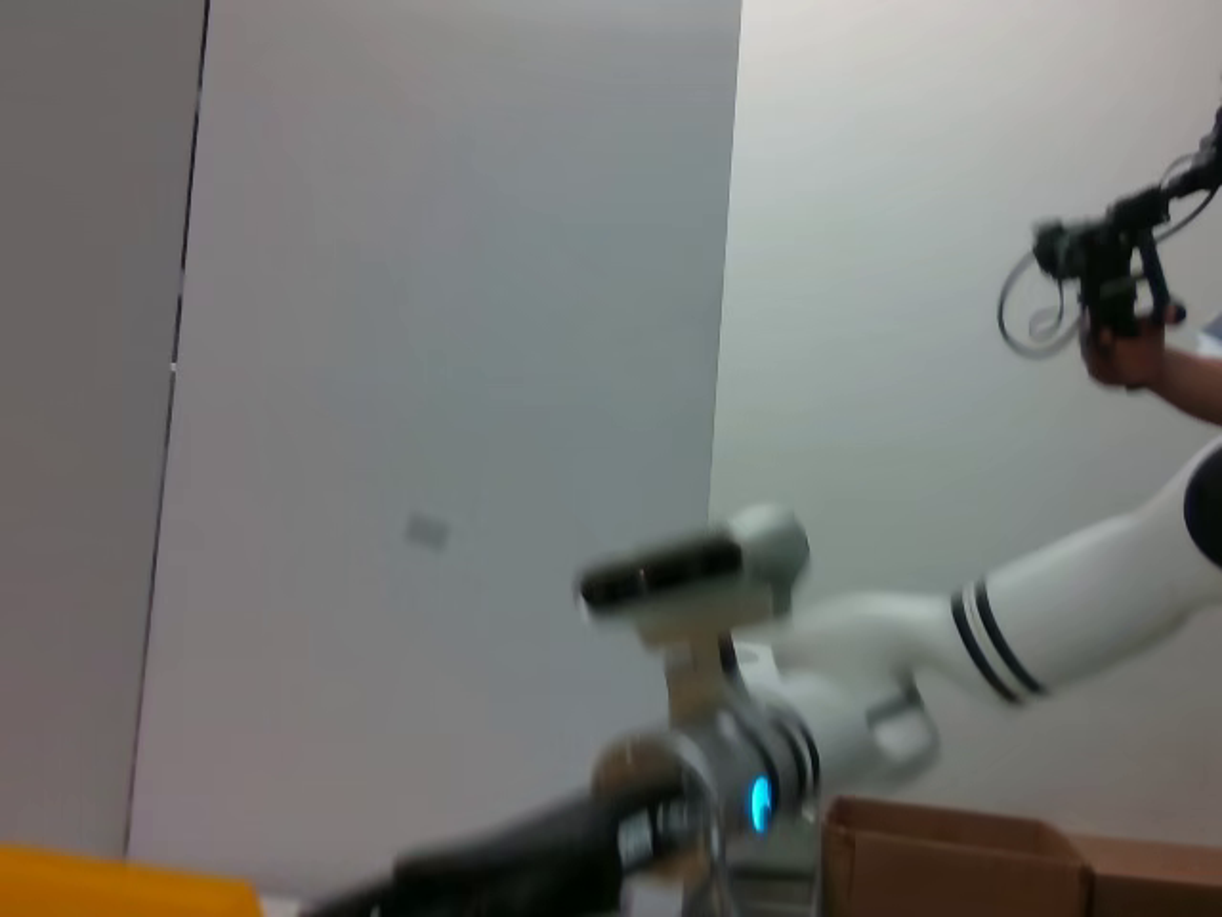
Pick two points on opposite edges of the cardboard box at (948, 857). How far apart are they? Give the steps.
Real span ≈ 51.4 cm
Opposite edges: (823, 857), (1083, 857)
Span in pixels = 1083 - 823 = 260 px
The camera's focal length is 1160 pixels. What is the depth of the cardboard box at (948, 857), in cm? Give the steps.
Depth = focal length · real span / span in pixels = 1160 · 51.4 / 260 = 229.3 cm
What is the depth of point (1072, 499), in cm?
237.8
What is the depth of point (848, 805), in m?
2.59
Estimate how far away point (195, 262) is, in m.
0.85
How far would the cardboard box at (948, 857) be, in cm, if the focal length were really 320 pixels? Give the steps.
Depth = focal length · real span / span in pixels = 320 · 51.4 / 260 = 63.3 cm
